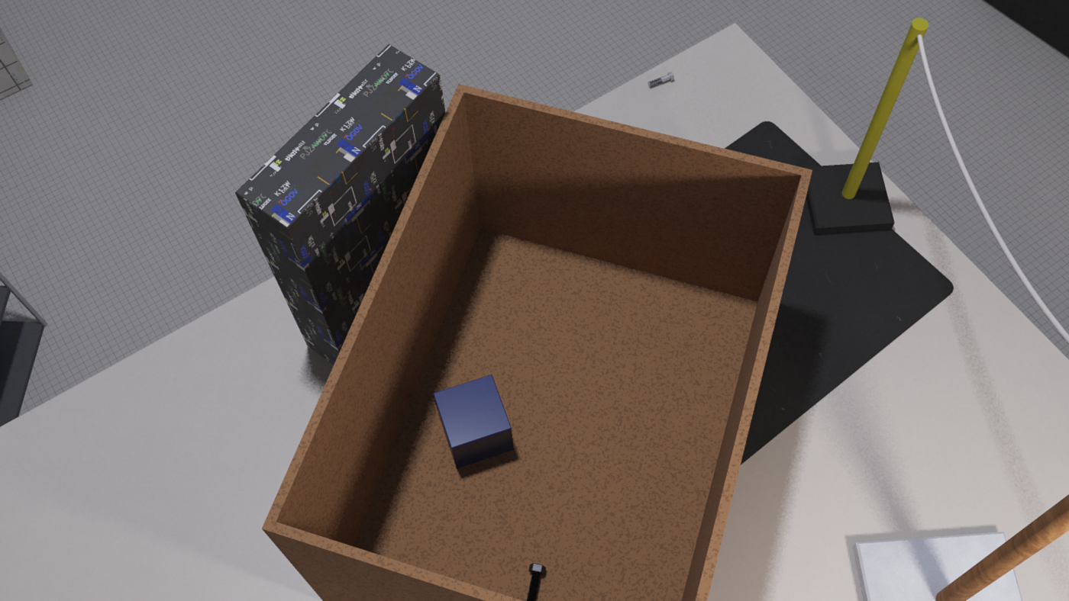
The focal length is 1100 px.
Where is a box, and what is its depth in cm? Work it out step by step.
Pixel: (343, 192)
Edge pixels: (280, 289), (388, 44)
Apparent size = √((388 - 280)² + (289 - 44)²) = 268 px
Actual size ≈ 22.5 cm
Distance = focal length · actual size / apparent size = 1100 · 22.5 / 268 = 92.4 cm
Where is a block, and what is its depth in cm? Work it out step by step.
Pixel: (474, 421)
Edge pixels: (462, 383), (487, 458)
Apparent size = √((487 - 462)² + (458 - 383)²) = 79 px
Actual size ≈ 7.1 cm
Distance = focal length · actual size / apparent size = 1100 · 7.1 / 79 = 98.9 cm
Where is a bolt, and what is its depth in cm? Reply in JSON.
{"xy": [661, 79], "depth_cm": 119.1}
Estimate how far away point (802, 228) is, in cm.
110.7
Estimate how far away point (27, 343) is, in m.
1.94
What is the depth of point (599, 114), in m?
1.18
